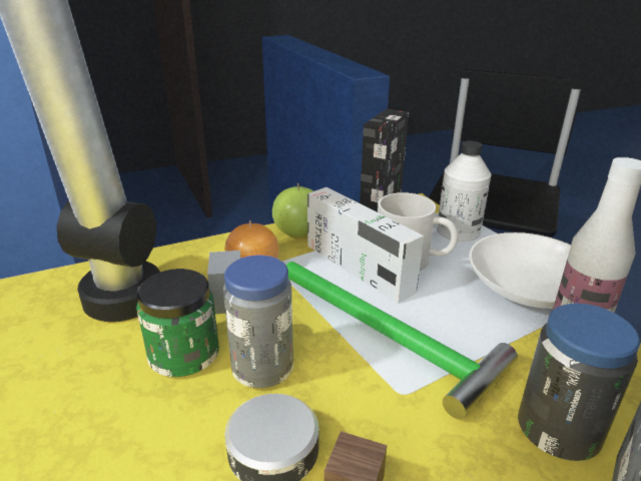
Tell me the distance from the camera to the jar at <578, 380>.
43.4 cm
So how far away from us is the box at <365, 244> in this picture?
70.1 cm
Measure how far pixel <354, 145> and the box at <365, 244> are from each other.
98.0 cm
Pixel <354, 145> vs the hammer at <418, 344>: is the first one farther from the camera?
yes
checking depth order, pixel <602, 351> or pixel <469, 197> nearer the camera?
pixel <602, 351>
